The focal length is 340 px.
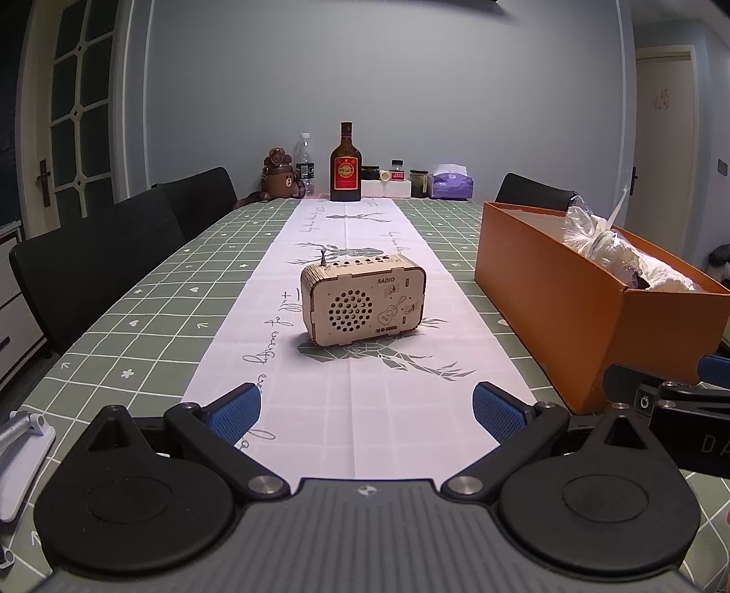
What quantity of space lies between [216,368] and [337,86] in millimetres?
1101

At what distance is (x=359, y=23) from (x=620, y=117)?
4.029 feet

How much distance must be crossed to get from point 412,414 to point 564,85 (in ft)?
4.888

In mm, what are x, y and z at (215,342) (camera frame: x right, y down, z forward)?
(-157, 39, 324)

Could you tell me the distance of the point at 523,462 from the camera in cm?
6.6

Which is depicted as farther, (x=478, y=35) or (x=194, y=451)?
(x=478, y=35)

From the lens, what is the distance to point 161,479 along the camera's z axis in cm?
5.4

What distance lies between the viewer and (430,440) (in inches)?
8.86

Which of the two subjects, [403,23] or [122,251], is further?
[403,23]

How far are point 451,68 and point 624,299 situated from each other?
1.195 meters

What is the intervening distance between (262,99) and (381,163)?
1.633 feet

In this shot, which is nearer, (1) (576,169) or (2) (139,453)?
(2) (139,453)

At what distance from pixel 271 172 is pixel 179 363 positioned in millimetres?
918

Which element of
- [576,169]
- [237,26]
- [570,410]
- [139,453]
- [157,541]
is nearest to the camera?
[157,541]

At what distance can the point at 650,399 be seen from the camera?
0.101 metres

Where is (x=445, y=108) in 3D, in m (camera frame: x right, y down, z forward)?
(0.286, -0.718, 1.073)

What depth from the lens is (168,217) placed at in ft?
1.992

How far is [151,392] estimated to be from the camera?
0.815 ft

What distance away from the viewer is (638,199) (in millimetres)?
2026

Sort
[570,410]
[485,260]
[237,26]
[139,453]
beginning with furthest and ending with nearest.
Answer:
[237,26] → [485,260] → [570,410] → [139,453]

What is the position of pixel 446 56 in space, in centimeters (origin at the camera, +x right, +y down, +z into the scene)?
(29.0, -91.0, 97.9)

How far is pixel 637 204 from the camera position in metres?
2.047

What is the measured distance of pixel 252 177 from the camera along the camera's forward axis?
1.135 m
